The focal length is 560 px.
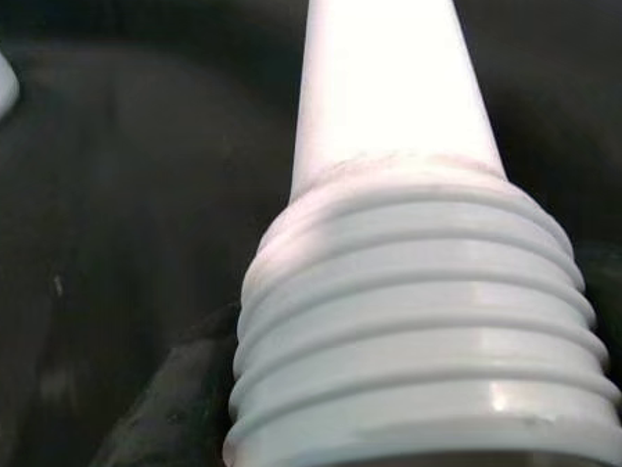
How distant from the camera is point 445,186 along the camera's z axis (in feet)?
0.210

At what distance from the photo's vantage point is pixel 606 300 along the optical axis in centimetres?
6.7

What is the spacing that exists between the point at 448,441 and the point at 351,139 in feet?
0.151

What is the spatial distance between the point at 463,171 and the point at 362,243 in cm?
1.7

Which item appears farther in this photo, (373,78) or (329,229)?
(373,78)

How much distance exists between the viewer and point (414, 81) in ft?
0.298

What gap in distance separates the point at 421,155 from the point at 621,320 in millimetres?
32

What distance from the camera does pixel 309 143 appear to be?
0.089m

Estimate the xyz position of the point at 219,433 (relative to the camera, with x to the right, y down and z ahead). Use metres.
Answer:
(-0.010, 0.023, 0.066)

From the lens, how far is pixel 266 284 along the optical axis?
67 mm

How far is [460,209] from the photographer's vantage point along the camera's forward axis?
0.063 meters

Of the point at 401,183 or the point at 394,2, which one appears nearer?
the point at 401,183

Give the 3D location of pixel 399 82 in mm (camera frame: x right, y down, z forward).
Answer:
(15, -25, 91)

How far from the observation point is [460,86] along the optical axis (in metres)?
0.092

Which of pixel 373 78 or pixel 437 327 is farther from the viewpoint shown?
pixel 373 78

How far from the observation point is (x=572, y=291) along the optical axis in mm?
61

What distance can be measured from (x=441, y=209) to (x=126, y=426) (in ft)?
0.142

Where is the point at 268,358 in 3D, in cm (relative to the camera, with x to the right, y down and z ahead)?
(-0.5, 1.3, 6.1)

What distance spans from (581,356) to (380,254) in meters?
0.024

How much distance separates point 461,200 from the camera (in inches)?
2.52

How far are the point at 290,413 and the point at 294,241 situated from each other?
0.80 inches
